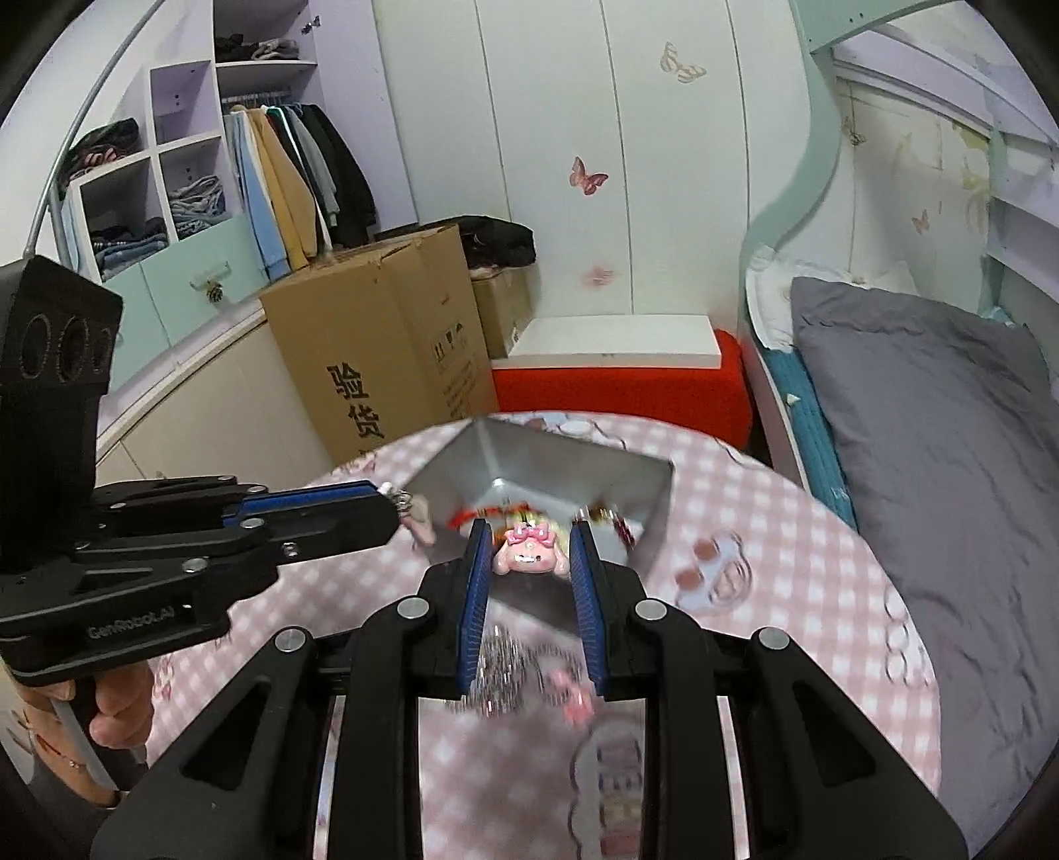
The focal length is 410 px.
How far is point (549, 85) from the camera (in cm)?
92.1
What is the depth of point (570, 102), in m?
0.947
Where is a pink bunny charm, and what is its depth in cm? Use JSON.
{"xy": [527, 550], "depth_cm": 12.4}
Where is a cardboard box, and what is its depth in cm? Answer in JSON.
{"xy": [376, 333], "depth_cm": 79.2}
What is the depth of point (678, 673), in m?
0.059
